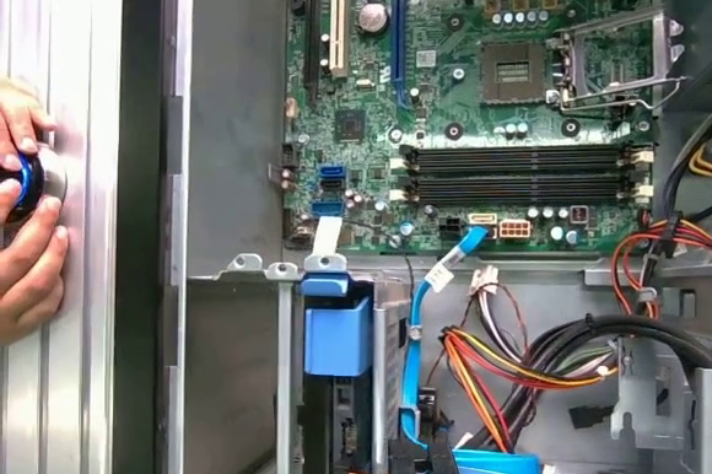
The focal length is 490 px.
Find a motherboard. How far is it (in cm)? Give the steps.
Location: (440, 117)
Edge pixels: (285, 113), (652, 113)
Size in pixels = 652 − 285 = 367 px
Physical size ≈ 24.5 cm
Distance from the camera = focal length × physical size ÷ size in pixels = 490 × 24.5 ÷ 367 = 32.7 cm
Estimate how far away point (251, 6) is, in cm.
30.5
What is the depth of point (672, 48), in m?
0.28
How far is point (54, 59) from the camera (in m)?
0.40
